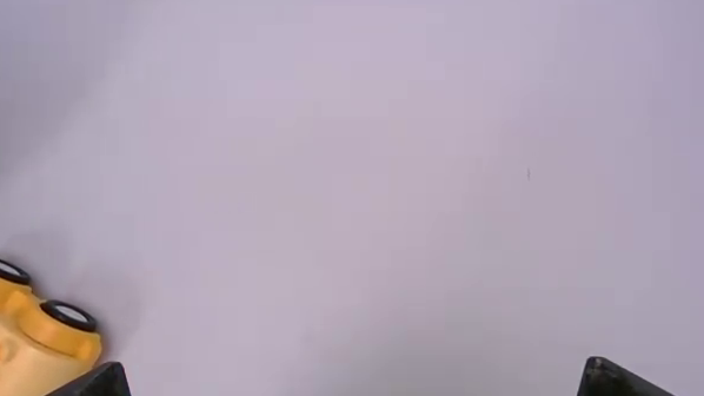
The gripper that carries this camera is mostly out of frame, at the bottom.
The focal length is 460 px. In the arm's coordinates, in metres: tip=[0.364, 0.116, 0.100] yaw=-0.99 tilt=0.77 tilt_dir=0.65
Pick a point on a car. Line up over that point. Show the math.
Car: at (35, 344)
Going straight down, the gripper lands at: (375, 375)
Gap right in the picture ≈ -0.152 m
Gap up in the picture ≈ 0.015 m
Picture right, in the arm's axes = (cos(yaw), sin(yaw)) = (cos(-0.99), sin(-0.99)) = (0.549, -0.836)
Picture up, in the arm's axes = (-sin(yaw), cos(yaw)) = (0.836, 0.549)
Move = gap right * picture right + gap up * picture up = -0.152 * (0.549, -0.836) + 0.015 * (0.836, 0.549) = (-0.071, 0.135) m
Target = tip + move = (0.364, 0.116) + (-0.071, 0.135) = (0.293, 0.251) m
Distance to move = sqrt((-0.071)^2 + 0.135^2) = 0.153 m
Lined up already (within 0.02 m)? 0.153 >= 0.02, so no
